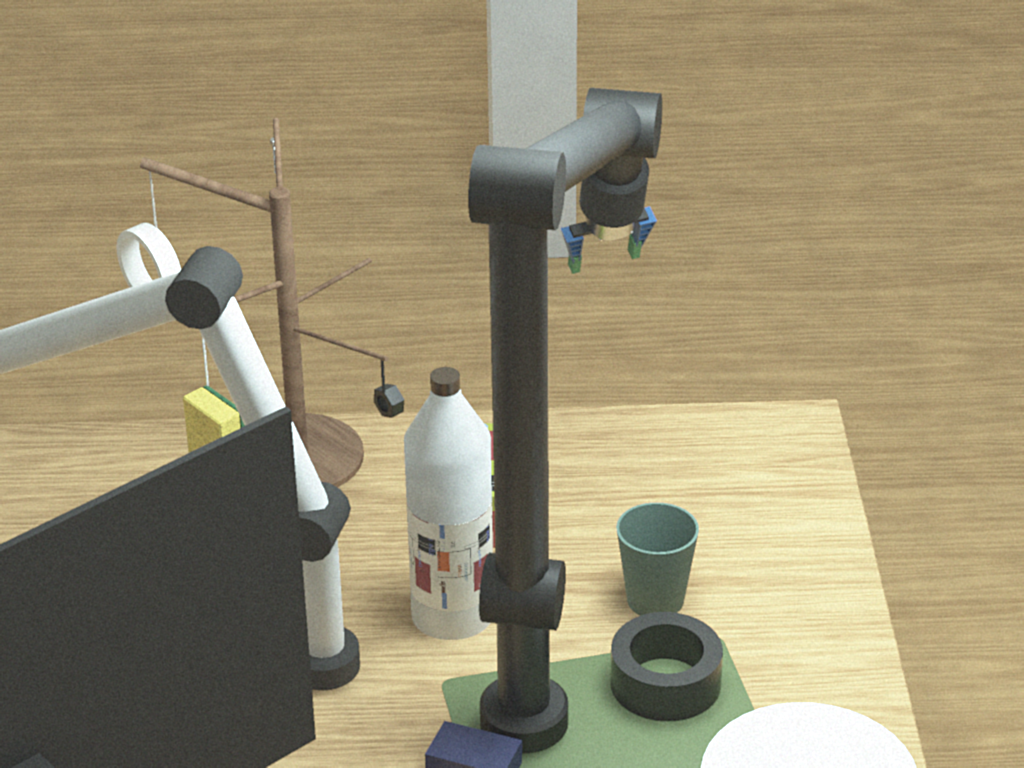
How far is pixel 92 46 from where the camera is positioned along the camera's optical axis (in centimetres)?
520.8

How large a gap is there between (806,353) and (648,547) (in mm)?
1613

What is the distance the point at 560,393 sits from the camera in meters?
4.191

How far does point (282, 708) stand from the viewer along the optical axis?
2327mm

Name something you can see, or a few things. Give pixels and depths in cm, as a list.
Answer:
- cup [656,555]: 262.9 cm

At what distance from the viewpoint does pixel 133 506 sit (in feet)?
6.837

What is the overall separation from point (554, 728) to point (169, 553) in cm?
54.3

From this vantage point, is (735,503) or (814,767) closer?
(814,767)

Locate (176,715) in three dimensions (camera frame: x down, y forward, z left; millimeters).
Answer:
(292, 2234, 296)

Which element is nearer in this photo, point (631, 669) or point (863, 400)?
point (631, 669)

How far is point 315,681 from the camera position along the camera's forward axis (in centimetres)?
259.8

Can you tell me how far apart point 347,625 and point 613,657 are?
30.4cm

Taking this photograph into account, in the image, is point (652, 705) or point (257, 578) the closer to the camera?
point (257, 578)

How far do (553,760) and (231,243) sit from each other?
2225 millimetres

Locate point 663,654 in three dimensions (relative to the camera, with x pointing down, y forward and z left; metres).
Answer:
(0.282, 2.637, -0.158)

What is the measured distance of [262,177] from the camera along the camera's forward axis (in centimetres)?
477.1

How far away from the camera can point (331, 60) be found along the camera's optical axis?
5.147 metres

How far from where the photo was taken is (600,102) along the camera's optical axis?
2598 mm
